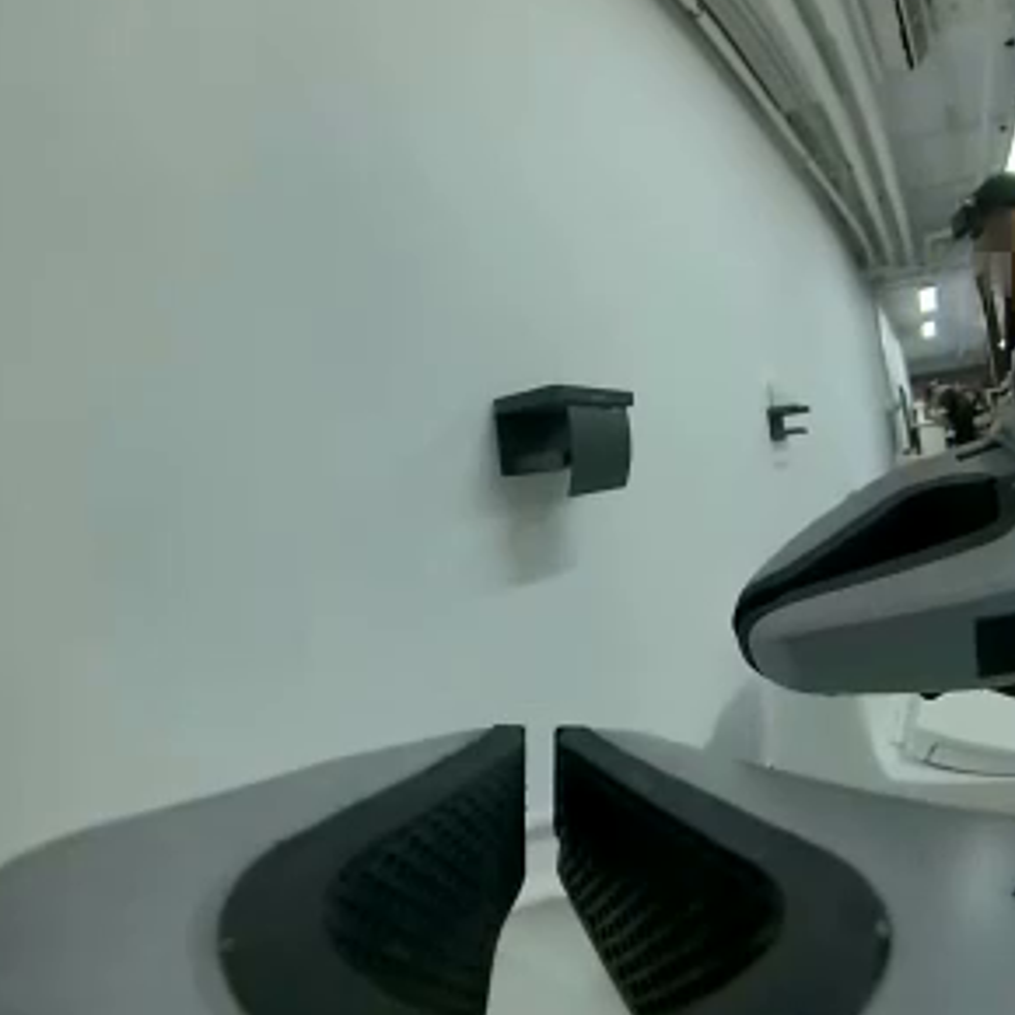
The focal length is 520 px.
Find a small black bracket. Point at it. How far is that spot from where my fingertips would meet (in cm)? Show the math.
Where the fingertips would meet: at (570, 712), depth ≈ 11.0 cm
Small black bracket: at (568, 439), depth ≈ 60.8 cm
Ahead = object depth − fingertip depth = 60.8 − 11.0 = 49.8 cm
Right of the fingertips ≈ 3.2 cm
Down from the fingertips ≈ -8.9 cm
Distance = √(ahead² + right² + down²) = √(49.8² + 3.2² + (-8.9)²) = 50.7 cm
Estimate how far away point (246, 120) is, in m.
0.443
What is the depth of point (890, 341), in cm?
461.0
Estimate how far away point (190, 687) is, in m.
0.374
